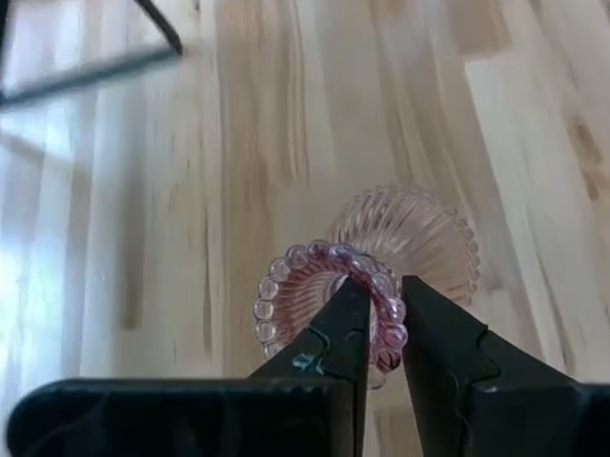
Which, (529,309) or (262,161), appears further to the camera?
(262,161)

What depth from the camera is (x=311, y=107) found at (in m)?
0.227

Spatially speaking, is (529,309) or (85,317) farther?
(85,317)

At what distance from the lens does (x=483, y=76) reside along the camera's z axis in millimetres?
201

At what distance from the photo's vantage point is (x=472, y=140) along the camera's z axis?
0.642 ft

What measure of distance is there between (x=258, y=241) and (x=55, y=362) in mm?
132

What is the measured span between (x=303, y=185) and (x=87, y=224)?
0.133m

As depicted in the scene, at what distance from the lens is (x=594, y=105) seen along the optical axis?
0.181 meters

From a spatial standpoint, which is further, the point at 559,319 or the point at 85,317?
the point at 85,317

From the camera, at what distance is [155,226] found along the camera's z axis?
0.239 metres

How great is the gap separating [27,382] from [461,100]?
10.95 inches

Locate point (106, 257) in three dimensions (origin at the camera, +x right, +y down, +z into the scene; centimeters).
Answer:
(-11.2, 1.6, 24.5)

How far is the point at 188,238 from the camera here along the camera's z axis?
23.1 centimetres

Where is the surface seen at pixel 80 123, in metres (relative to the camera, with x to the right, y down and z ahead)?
(-0.141, -0.066, 0.275)

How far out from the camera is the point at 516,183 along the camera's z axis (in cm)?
18.4

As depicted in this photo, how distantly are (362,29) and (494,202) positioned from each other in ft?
0.401

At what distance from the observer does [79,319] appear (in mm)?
240
